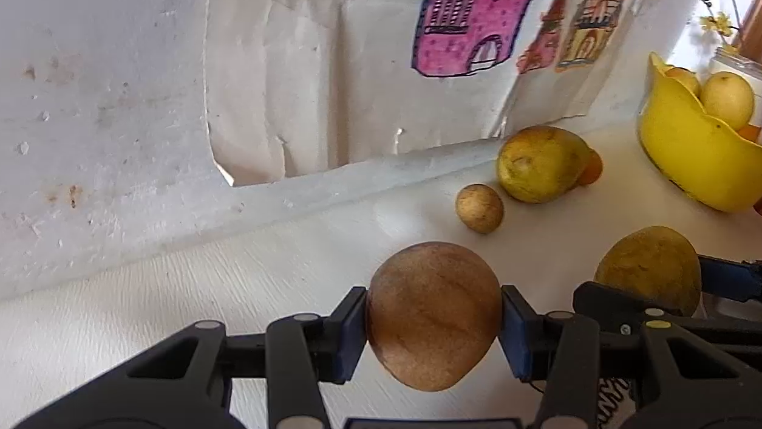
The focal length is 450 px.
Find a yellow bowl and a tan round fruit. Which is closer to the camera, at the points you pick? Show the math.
Yellow bowl: pixel (696, 149), depth ≈ 38.3 cm
Tan round fruit: pixel (433, 297), depth ≈ 13.2 cm
Compare the depths: 13.2 < 38.3
Answer: tan round fruit
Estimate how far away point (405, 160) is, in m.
0.25
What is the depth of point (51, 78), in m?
0.10
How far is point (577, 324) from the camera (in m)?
0.10
